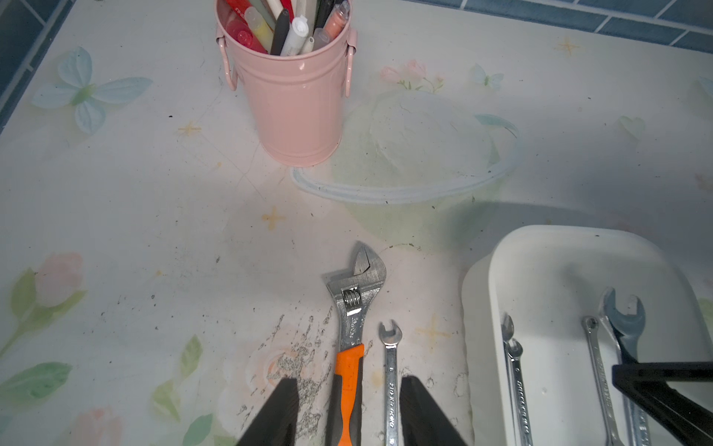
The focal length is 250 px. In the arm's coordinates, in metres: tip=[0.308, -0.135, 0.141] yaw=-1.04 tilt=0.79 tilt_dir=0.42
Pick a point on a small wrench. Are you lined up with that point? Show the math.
Small wrench: at (590, 324)
Going straight down, the gripper lands at: (332, 348)
Error right in the image ≈ 0.253 m
Error up in the image ≈ 0.018 m
Image right, in the arm's axes = (cos(yaw), sin(yaw)) = (cos(-1.04), sin(-1.04)) = (0.506, -0.862)
Image up, in the arm's axes = (-sin(yaw), cos(yaw)) = (0.862, 0.506)
Move = error right × image right + error up × image up = 0.253 × (0.506, -0.862) + 0.018 × (0.862, 0.506) = (0.144, -0.209) m
Goal = tip + move = (0.308, -0.135) + (0.144, -0.209) = (0.452, -0.344) m
Length of the move = √(0.144² + (-0.209)²) = 0.254 m
Lined up (within 0.02 m)? 0.254 ≥ 0.02, so no
